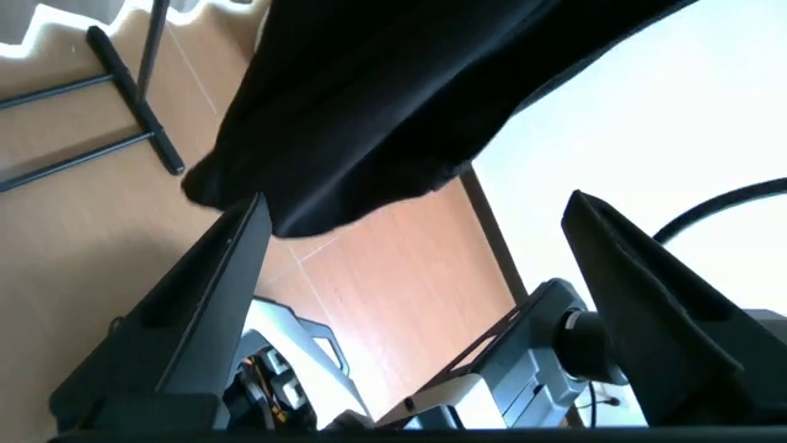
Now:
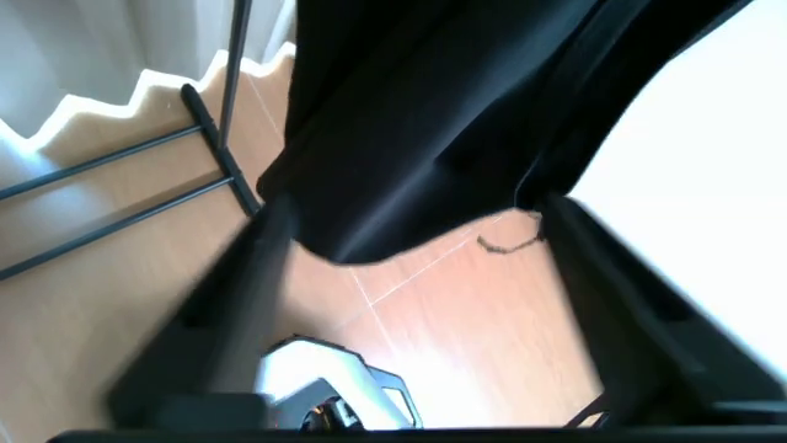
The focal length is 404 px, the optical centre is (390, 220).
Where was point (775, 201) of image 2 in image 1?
[643, 172]
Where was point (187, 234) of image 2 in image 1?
[103, 192]
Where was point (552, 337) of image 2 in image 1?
[465, 290]
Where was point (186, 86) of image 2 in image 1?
[93, 29]
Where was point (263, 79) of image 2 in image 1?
[183, 27]
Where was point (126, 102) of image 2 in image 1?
[18, 41]
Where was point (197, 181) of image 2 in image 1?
[111, 135]
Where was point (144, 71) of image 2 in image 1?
[40, 7]
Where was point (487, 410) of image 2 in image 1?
[406, 355]
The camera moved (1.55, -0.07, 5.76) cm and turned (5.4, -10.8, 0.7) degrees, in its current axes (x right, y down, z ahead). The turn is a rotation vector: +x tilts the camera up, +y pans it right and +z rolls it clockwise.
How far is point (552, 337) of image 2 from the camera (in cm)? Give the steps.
In image 1: (465, 290)
Lens distortion: small
Corrected for the turn = (465, 290) rotated by (-5.4, 10.8, -0.7) degrees = (552, 334)
Parallax in y = 334 - 337 = -3 px, too small to triangulate
Depth by eye ≈ 146.3 cm
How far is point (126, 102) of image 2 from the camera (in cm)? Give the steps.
In image 1: (18, 41)
Lens distortion: small
Corrected for the turn = (18, 41) rotated by (-5.4, 10.8, -0.7) degrees = (146, 108)
Parallax in x = 146 - 126 = 20 px
Pixels from centre = 146 - 390 = -244 px
Depth = (focal length * move right - pixels from centre * move ahead) / parallax = (404 * 1.55 - (-244) * 5.76) / 20 = (626.2 - (-1405.44)) / 20 = 2031.64 / 20 = 101.6 cm
